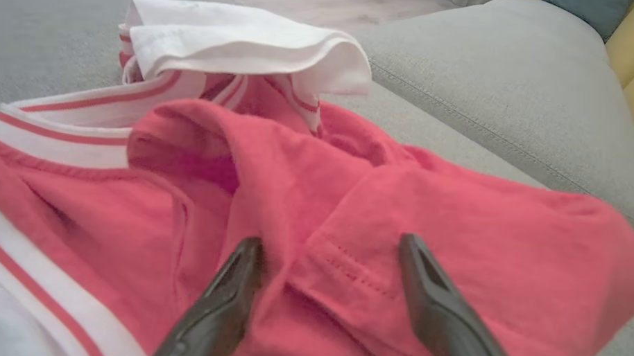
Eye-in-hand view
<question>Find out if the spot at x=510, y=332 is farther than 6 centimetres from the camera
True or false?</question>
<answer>true</answer>
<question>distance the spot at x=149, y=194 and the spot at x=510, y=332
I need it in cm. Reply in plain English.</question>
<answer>The distance from the spot at x=149, y=194 to the spot at x=510, y=332 is 14.2 centimetres.</answer>
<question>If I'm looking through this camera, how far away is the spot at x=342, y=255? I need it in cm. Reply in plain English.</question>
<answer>In camera coordinates, the spot at x=342, y=255 has a depth of 9.9 centimetres.</answer>
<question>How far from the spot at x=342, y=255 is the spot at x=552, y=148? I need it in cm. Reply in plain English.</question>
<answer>The spot at x=552, y=148 and the spot at x=342, y=255 are 47.2 centimetres apart.</answer>
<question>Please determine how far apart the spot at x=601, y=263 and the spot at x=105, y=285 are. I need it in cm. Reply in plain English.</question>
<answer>distance from the spot at x=601, y=263 to the spot at x=105, y=285 is roughly 15.6 centimetres</answer>
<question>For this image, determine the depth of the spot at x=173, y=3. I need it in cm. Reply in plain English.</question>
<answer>The camera's distance to the spot at x=173, y=3 comes out to 20.4 centimetres.</answer>
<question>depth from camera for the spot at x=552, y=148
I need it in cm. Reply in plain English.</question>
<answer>The z-distance from the camera to the spot at x=552, y=148 is 45.2 centimetres.</answer>
